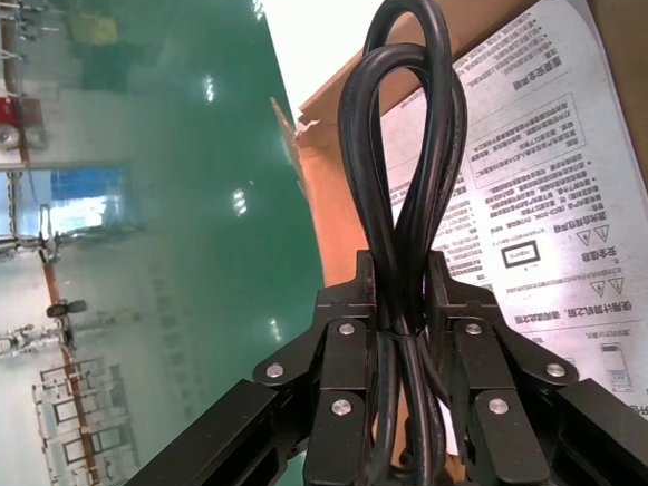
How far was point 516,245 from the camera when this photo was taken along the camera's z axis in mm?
221

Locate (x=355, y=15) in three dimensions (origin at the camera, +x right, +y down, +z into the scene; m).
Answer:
(0.019, -0.136, 0.292)

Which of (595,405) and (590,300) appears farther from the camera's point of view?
(590,300)

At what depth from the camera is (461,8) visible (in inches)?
8.38

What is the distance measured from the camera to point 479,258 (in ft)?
0.784

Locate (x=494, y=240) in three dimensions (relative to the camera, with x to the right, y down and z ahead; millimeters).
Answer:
(83, -1, 230)

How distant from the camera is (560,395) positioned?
9.4cm

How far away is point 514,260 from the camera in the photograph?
0.223 m

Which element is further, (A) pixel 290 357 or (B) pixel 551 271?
(B) pixel 551 271

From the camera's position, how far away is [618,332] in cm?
18.8

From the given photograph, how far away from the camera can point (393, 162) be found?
0.917ft

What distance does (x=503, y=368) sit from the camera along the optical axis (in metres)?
0.101

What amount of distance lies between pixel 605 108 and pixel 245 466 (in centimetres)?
18.1

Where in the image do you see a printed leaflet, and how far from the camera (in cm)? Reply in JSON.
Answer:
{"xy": [558, 207], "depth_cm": 20.2}

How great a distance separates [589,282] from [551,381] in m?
0.117

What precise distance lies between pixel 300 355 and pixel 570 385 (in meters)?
0.060

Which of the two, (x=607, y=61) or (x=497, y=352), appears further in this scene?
(x=607, y=61)

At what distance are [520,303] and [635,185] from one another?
74 millimetres
